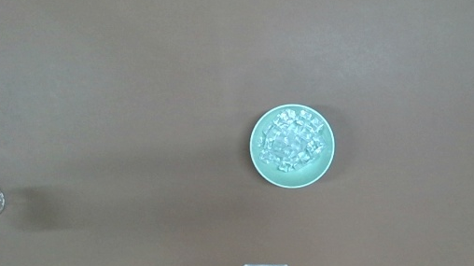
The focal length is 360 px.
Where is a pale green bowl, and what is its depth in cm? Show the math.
Location: (296, 178)
Endpoints: (250, 146), (334, 146)
Apparent size = 334 − 250 = 84 px
True size ≈ 13.6 cm
Distance from the camera = focal length × true size / apparent size = 360 × 13.6 / 84 = 58.3 cm
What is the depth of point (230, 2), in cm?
58.5
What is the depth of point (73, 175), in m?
0.64
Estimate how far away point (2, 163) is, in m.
0.63
